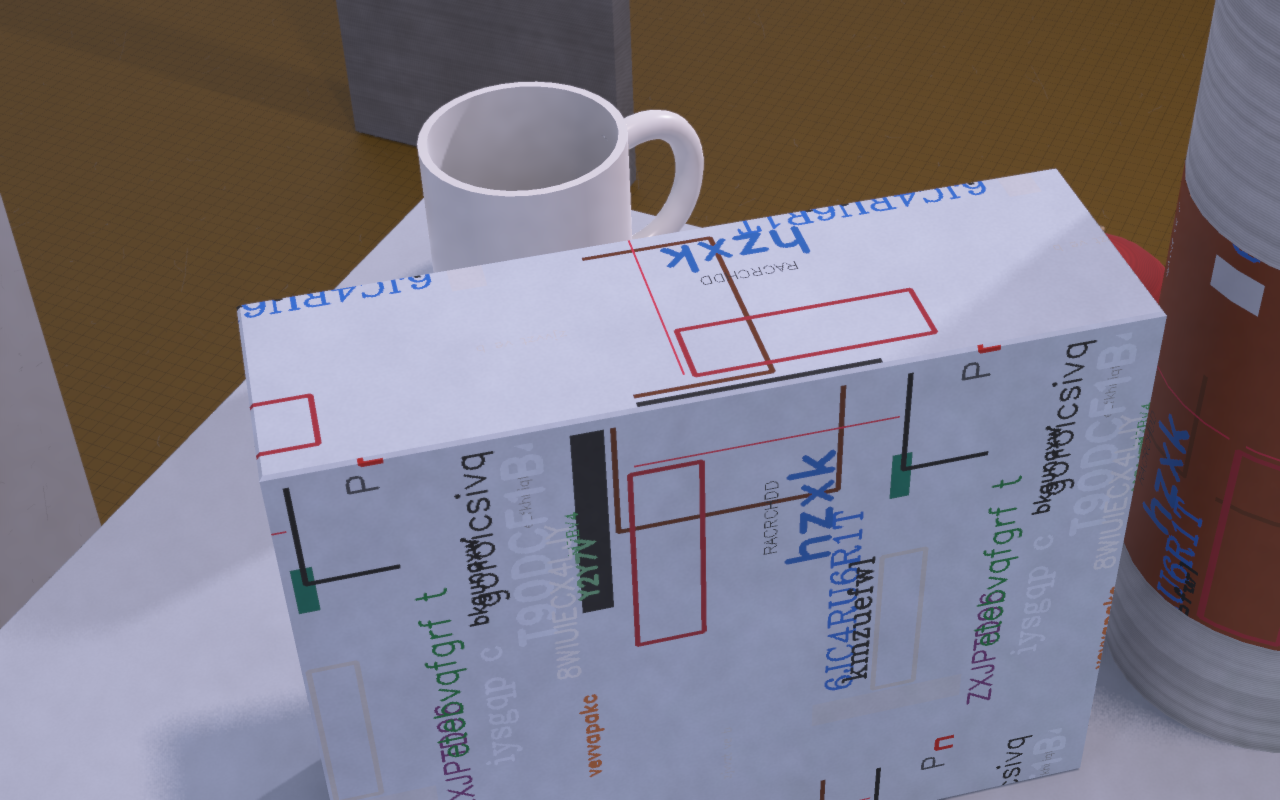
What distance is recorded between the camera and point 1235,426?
0.452 metres

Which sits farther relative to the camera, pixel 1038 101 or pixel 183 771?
pixel 1038 101

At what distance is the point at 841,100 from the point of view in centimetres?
223.6

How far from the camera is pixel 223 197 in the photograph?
83.45 inches

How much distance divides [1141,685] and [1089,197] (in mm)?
1610

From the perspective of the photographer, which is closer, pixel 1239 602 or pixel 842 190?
pixel 1239 602

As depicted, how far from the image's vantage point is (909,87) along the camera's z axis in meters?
2.253

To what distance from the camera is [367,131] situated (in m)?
2.202

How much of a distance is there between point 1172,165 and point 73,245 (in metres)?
1.224

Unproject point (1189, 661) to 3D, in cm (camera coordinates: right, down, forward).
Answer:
(14.8, 7.0, 50.5)

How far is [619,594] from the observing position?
42.2 centimetres

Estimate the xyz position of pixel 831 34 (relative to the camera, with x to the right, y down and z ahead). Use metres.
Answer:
(0.240, -0.458, 2.355)

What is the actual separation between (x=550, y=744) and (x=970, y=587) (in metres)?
0.107

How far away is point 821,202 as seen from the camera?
6.811 ft

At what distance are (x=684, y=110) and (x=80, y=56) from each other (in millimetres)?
777

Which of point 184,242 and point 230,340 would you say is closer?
point 230,340

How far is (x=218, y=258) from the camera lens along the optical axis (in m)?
2.031

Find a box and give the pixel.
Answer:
(713, 504)
